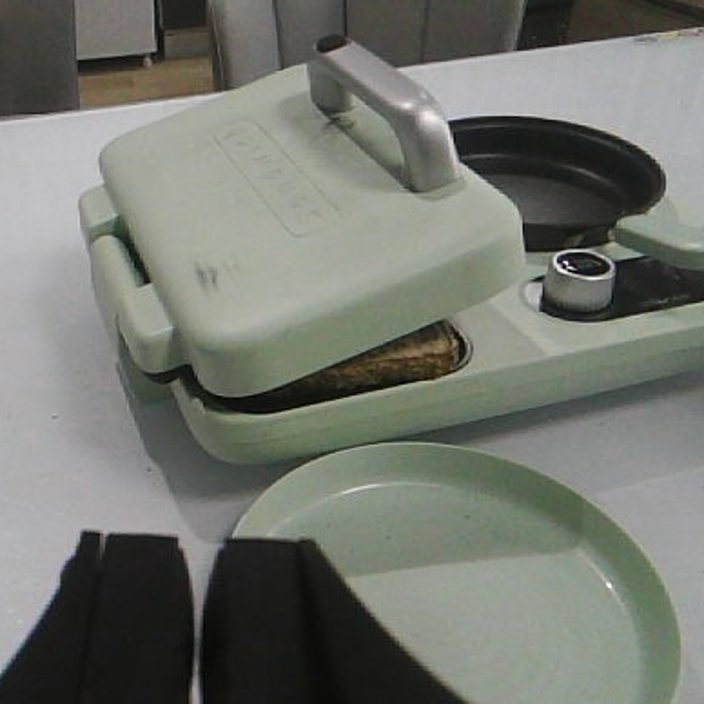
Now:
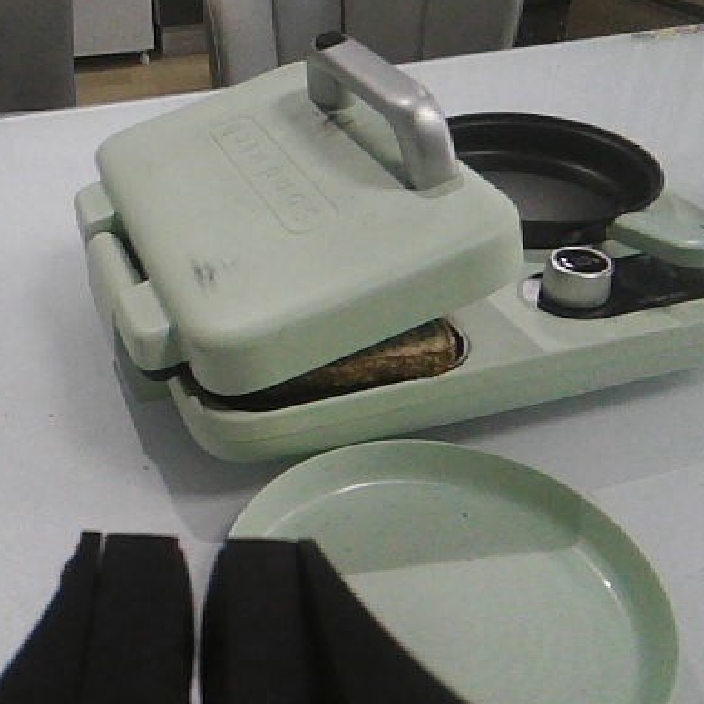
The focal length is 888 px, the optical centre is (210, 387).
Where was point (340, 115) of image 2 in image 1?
[342, 118]
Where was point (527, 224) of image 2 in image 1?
[528, 227]
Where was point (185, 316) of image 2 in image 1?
[188, 319]
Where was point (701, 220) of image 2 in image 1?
[703, 223]
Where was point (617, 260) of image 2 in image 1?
[619, 263]
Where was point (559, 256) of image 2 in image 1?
[561, 259]
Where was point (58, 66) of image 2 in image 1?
[61, 69]
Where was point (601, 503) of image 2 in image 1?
[603, 505]
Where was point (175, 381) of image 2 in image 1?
[177, 384]
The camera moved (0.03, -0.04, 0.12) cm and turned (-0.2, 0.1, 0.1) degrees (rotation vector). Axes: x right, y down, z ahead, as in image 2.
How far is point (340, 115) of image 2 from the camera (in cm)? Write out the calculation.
Same point in image 1: (342, 118)
Lens distortion: small
Without the rotation = (342, 118) rotated by (0.2, -0.1, -0.1) degrees = (340, 114)
Shift in y = 114 − 115 = -1 px, too small to triangulate
Estimated depth ≈ 50.3 cm
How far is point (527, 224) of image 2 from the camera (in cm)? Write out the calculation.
Same point in image 1: (528, 227)
Lens distortion: small
Without the rotation = (528, 227) rotated by (0.2, -0.1, -0.1) degrees = (526, 223)
Shift in x = 526 − 527 = -1 px, too small to triangulate
Estimated depth ≈ 50.6 cm
